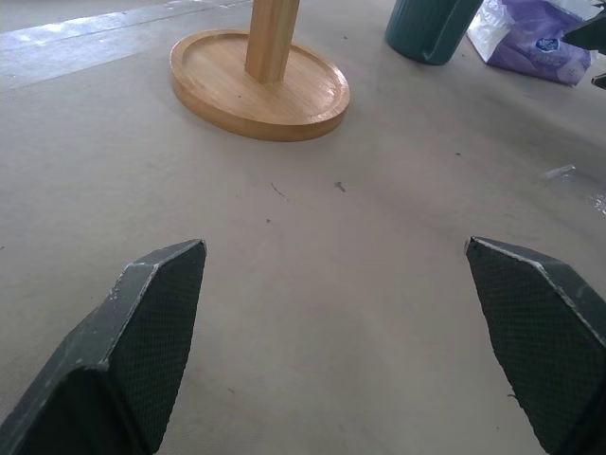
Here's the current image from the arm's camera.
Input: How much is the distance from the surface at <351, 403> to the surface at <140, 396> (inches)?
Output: 3.3 inches
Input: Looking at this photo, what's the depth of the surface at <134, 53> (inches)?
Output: 9.9 inches
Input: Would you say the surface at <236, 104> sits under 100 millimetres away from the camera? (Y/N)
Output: N
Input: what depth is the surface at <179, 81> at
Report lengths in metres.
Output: 0.225 metres
